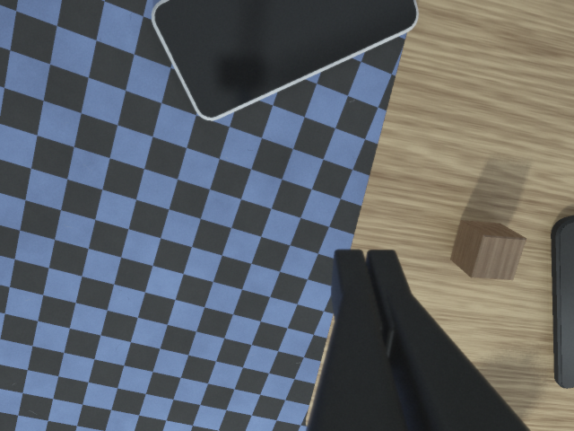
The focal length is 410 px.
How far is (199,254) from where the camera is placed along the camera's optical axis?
0.931ft

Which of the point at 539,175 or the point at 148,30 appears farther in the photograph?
the point at 539,175

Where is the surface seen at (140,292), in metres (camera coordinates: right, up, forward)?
(-0.104, -0.054, 0.288)

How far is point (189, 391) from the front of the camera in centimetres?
32.0

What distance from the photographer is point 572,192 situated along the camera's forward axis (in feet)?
0.98

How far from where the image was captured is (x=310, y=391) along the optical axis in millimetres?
333

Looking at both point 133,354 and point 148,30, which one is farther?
point 133,354

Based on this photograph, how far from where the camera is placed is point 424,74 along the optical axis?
260mm

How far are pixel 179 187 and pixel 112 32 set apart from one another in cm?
9.8

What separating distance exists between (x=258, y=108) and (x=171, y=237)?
0.10 metres

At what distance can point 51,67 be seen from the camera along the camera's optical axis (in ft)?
0.78

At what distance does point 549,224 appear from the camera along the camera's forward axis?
0.30m

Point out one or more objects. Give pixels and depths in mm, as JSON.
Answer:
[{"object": "block", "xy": [487, 250], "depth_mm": 270}, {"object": "phone", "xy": [268, 43], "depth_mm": 237}]

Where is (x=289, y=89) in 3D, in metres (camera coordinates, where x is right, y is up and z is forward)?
(0.001, 0.079, 0.255)

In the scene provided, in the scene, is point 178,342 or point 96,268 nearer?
point 96,268

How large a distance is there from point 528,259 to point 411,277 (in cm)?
9.3

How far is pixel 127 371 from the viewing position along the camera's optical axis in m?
0.31
